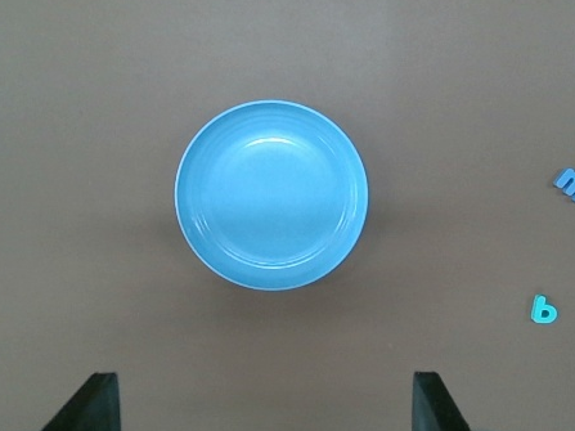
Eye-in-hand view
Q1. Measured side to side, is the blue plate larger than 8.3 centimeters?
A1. yes

